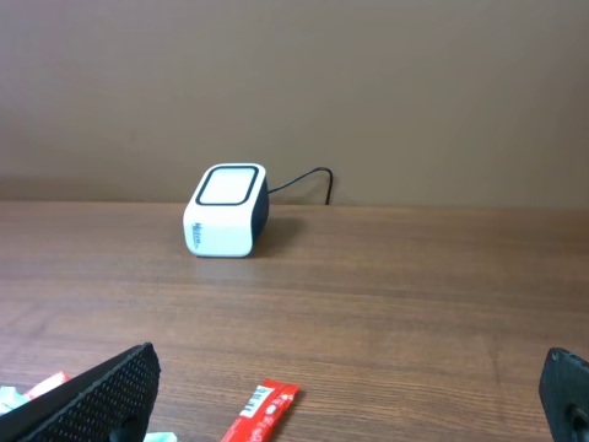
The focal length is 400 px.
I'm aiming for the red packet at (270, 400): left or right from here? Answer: left
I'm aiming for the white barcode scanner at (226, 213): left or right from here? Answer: left
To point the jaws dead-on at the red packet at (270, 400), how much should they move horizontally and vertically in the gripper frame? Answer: left: 0.061 m and down: 0.177 m
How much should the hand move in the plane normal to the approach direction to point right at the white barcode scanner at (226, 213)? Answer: left: 0.155 m and down: 0.125 m
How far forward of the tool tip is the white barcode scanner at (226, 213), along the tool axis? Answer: 0.378 m
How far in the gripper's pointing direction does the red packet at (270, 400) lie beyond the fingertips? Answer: 0.144 m
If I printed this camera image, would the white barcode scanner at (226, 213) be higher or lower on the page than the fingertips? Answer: higher
